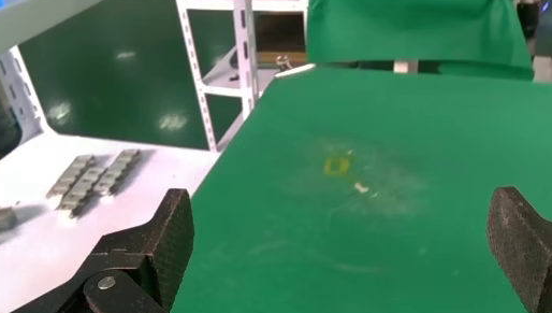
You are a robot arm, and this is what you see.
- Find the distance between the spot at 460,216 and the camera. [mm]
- 537 millimeters
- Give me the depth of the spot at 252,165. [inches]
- 25.1 inches
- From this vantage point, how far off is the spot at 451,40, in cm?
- 144.3 centimeters
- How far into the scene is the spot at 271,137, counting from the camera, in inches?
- 27.2 inches
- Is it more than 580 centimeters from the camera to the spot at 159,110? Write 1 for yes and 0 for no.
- 0
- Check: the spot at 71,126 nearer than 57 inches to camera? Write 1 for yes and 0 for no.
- 0
